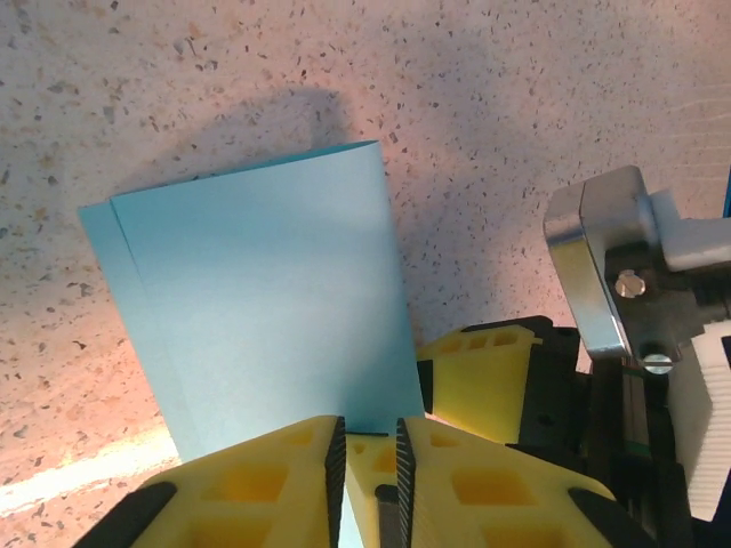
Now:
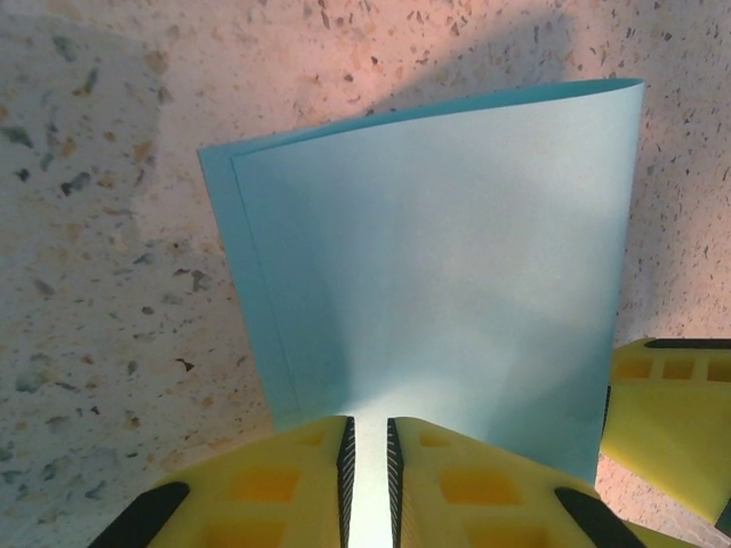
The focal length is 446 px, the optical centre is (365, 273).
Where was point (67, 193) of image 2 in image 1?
out of view
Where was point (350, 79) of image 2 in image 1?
[178, 159]
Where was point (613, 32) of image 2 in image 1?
[385, 107]
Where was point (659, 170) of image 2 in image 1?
[456, 195]
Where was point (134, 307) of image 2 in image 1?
[41, 307]
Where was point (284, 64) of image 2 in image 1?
[130, 155]
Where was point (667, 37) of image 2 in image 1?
[435, 105]
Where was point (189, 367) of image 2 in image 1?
[82, 346]
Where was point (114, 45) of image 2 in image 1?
[18, 156]
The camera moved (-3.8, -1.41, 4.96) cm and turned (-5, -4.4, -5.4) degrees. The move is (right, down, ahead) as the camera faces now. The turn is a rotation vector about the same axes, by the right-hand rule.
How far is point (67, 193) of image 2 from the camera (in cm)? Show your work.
Same point in image 1: out of view, so can't triangulate
Depth ~ 6.1 cm
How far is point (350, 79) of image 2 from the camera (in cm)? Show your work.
Same point in image 1: (178, 159)
Lens distortion: small
Corrected for the turn = (178, 159) rotated by (5, 4.4, 5.4) degrees = (226, 105)
Parallax in x = 226 - 350 = -124 px
Pixels from centre = 226 - 365 = -139 px
Depth = (focal length * move right - pixels from centre * move ahead) / parallax = (446 * (-3.8) - (-139) * 4.96) / (-124) = (-1694.8 - (-689.44)) / (-124) = -1005.36 / (-124) = 8.1 cm
